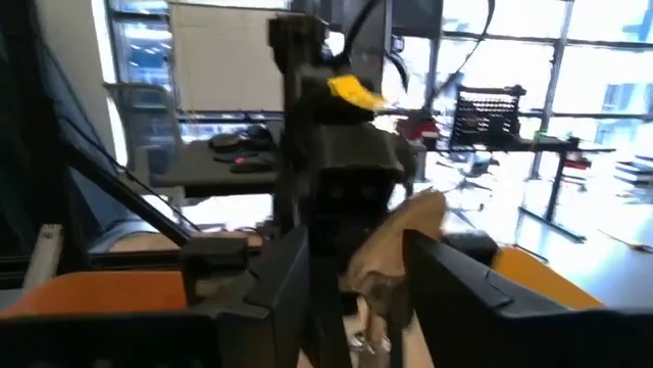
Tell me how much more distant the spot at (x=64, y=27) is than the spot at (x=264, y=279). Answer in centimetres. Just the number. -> 259.5
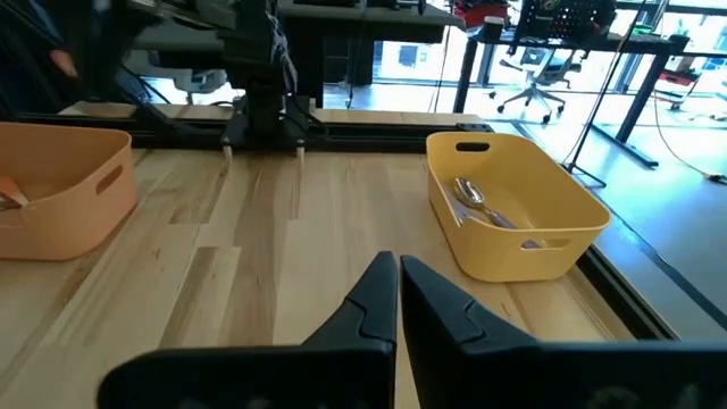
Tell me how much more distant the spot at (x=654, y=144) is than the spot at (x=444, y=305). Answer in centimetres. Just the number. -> 292.1
